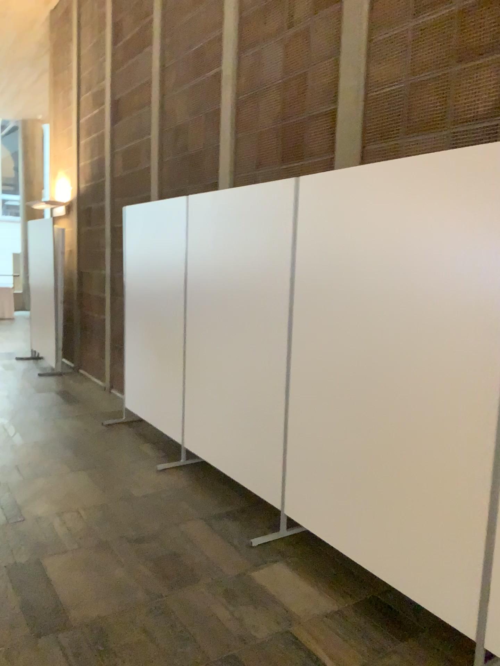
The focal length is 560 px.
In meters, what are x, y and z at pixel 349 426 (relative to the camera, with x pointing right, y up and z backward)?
(0.45, -0.44, -2.58)

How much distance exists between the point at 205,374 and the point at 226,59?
2160mm

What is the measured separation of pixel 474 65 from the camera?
2.24m

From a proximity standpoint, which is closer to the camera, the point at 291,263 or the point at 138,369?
the point at 291,263

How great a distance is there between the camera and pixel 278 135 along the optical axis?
336 cm

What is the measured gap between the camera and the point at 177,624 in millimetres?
2291

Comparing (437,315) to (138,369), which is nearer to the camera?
(437,315)

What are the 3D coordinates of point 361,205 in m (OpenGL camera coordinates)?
(0.49, 0.55, -2.45)

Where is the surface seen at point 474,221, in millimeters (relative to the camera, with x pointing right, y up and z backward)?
(794, 392, -1987)

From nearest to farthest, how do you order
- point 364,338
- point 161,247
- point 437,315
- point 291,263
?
point 437,315 < point 364,338 < point 291,263 < point 161,247

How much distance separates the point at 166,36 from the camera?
4.57m

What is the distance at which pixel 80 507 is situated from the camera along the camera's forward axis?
330 centimetres

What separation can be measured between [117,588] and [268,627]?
0.72 meters

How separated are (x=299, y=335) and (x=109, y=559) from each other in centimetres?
146

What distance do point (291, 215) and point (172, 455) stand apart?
215 cm

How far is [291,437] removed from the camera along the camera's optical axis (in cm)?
296

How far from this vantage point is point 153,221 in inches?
173

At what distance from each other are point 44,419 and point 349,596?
340cm

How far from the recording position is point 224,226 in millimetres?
3445

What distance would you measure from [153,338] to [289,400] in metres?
1.82

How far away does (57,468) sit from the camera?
12.7 ft

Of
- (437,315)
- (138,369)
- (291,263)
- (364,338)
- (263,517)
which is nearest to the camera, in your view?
(437,315)

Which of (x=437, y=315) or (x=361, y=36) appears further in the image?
(x=361, y=36)
